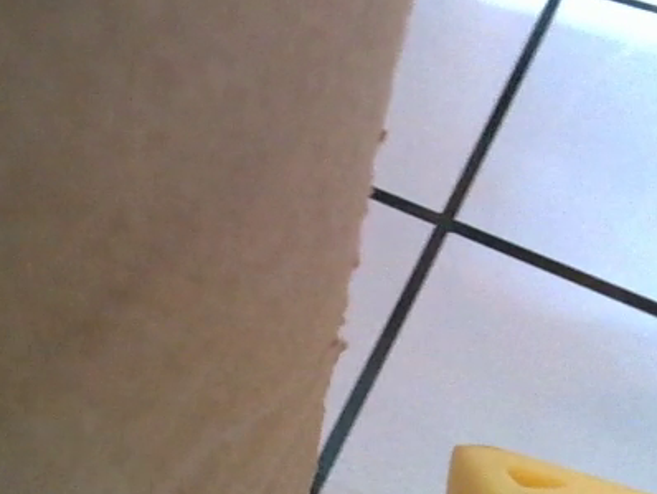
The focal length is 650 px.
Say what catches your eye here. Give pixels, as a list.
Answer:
- paper box (40, 218)

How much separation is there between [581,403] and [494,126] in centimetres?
8.1

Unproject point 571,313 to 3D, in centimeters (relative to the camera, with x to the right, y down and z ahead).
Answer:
(6.0, 1.6, 16.7)

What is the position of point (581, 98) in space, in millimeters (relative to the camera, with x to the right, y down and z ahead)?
(74, -44, 198)

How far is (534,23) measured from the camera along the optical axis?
211 millimetres

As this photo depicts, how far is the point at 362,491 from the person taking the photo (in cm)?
14.8

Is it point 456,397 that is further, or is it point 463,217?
point 463,217

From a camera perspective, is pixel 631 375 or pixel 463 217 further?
pixel 463 217

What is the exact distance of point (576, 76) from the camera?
201mm

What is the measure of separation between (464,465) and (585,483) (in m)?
0.014

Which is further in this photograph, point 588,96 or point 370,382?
point 588,96

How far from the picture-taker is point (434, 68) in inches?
8.04

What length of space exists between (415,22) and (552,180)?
0.229 feet

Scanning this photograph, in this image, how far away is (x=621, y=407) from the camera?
15.7 centimetres

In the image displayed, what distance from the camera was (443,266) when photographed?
0.173 m

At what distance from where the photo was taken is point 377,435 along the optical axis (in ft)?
0.505

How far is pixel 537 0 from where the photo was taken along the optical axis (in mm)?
216

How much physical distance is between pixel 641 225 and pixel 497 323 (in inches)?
1.90
